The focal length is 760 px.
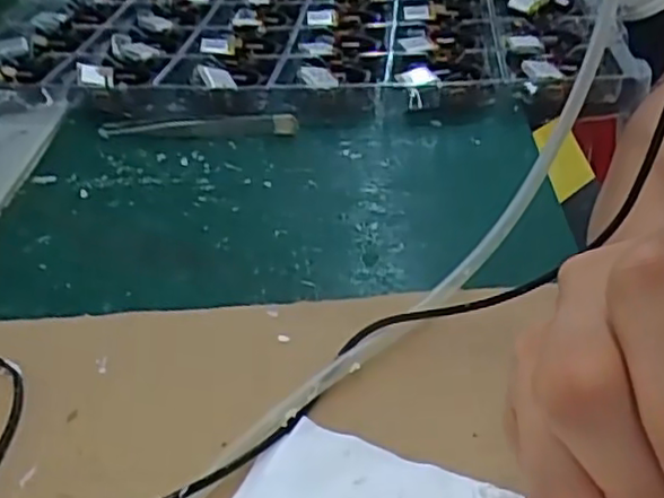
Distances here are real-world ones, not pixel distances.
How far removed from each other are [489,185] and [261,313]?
0.148 metres

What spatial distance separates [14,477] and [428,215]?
0.211 meters

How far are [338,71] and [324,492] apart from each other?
0.328 m

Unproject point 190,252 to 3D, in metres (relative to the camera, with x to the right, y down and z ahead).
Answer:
(-0.065, 0.002, 0.354)

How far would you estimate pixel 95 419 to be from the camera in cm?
26.5

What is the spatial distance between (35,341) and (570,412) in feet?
0.771

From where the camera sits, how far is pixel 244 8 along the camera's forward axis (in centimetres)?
60.4

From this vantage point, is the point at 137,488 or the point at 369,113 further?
the point at 369,113

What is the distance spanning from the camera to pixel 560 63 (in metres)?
0.471

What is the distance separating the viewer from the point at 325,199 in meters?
0.386

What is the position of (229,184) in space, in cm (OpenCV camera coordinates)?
(-5.3, -3.3, 40.4)

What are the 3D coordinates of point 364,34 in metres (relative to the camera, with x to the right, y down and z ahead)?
(0.023, -0.150, 0.544)

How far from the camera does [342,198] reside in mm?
383

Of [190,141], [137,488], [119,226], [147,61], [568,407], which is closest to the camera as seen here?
[568,407]

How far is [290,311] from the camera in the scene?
305 mm

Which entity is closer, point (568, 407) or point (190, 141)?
point (568, 407)

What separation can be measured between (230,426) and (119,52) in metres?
0.358

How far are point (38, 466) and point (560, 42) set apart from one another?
1.355 feet

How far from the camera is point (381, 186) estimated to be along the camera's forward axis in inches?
15.44

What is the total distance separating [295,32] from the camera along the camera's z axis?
0.542m

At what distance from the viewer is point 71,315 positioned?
31.4cm

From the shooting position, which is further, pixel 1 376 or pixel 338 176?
pixel 338 176

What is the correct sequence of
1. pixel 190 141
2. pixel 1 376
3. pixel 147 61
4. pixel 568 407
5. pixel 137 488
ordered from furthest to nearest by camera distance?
pixel 147 61 → pixel 190 141 → pixel 1 376 → pixel 137 488 → pixel 568 407
